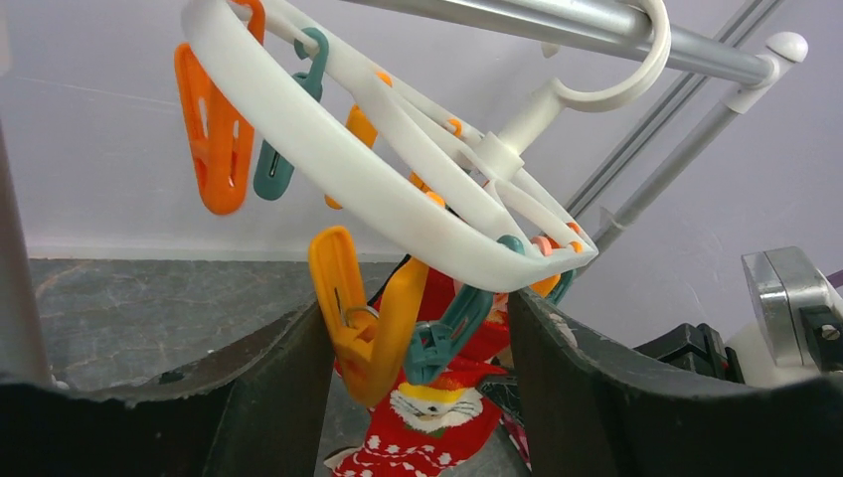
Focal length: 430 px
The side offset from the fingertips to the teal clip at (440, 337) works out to 0.6 cm right.
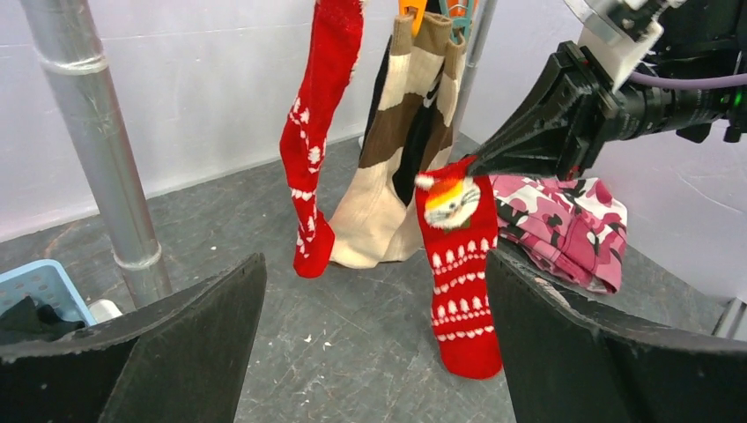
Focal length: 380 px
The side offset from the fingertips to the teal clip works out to 7.2 cm right.
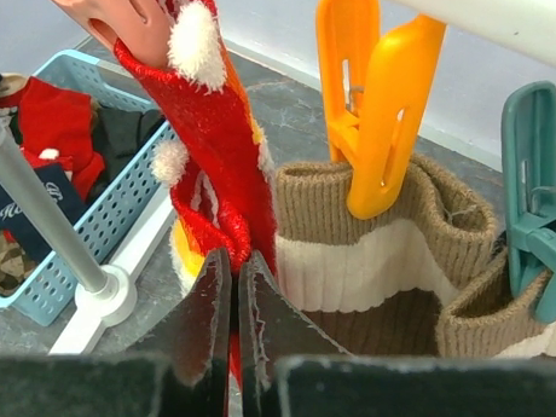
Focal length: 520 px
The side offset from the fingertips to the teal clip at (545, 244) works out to 7.3 cm right.
